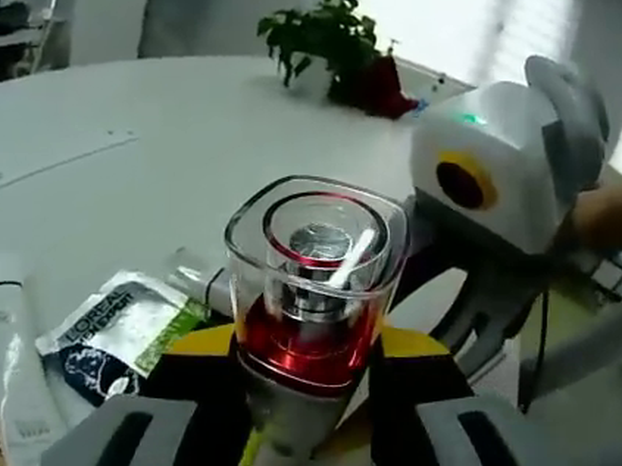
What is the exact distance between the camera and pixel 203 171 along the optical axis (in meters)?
0.39

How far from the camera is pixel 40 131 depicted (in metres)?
0.34

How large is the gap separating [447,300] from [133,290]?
0.30m

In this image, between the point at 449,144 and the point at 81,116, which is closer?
the point at 449,144

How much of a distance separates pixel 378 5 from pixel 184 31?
6.374ft

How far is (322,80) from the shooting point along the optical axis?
823mm

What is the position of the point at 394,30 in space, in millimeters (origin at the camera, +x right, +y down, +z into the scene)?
(623, -1442, 1851)

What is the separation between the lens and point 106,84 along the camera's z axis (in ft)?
1.88

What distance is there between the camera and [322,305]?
67 mm

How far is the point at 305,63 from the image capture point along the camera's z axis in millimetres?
783

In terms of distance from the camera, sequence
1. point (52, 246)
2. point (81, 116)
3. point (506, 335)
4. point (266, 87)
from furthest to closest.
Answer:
point (266, 87), point (81, 116), point (52, 246), point (506, 335)

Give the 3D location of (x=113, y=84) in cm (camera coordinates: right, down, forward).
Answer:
(-47.9, -33.9, 57.8)

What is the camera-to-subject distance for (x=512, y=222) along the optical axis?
97mm

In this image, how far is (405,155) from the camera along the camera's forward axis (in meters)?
0.66

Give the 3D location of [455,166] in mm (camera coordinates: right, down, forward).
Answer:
(51, -22, 100)

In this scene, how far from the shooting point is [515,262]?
0.11m

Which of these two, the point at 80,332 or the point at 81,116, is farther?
the point at 81,116

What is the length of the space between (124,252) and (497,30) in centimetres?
240.6

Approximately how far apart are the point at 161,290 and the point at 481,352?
22.3 centimetres

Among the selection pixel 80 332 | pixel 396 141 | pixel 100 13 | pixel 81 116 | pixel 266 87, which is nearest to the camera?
pixel 80 332

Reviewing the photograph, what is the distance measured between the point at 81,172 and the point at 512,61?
94.78 inches

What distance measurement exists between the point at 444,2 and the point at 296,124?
193.6 centimetres

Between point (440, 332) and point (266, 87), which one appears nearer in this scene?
point (440, 332)
